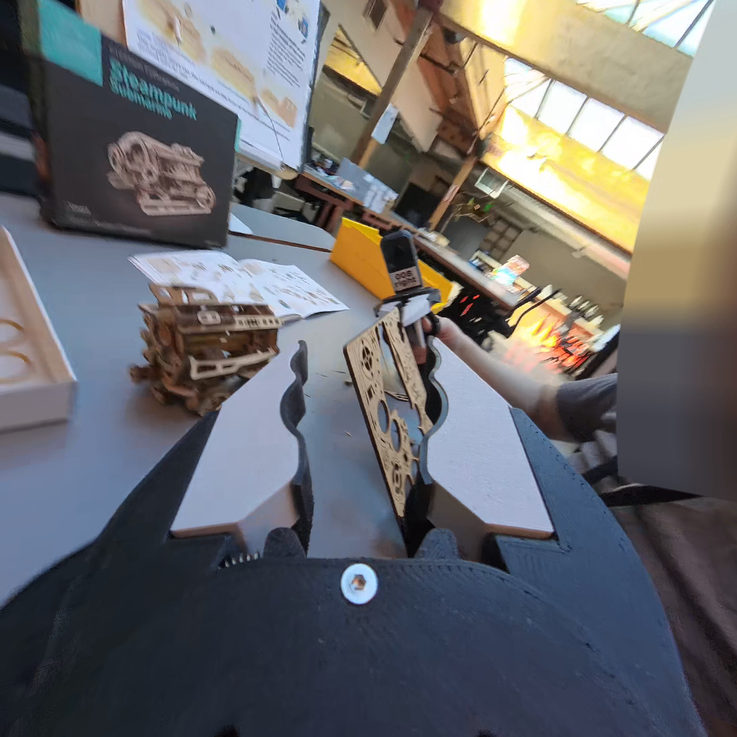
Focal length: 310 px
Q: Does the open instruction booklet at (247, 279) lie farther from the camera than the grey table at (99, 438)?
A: Yes.
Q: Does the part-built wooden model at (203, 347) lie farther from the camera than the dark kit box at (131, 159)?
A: No.
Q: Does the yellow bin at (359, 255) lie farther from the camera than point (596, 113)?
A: No.
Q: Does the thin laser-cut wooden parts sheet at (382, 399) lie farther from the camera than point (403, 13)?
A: No.
